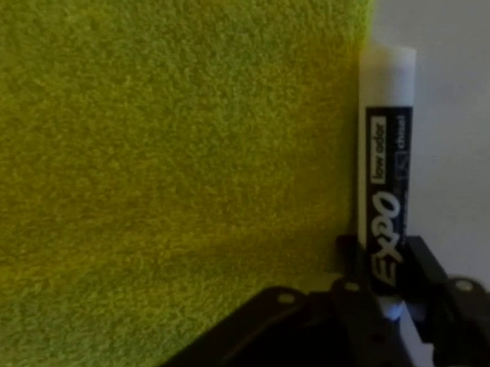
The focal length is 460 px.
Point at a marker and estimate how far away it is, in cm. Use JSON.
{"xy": [386, 81], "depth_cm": 14.0}
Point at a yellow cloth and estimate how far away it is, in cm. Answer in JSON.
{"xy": [124, 105], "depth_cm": 15.5}
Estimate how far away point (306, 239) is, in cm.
17.0
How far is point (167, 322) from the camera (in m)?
0.171
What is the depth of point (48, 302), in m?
0.167
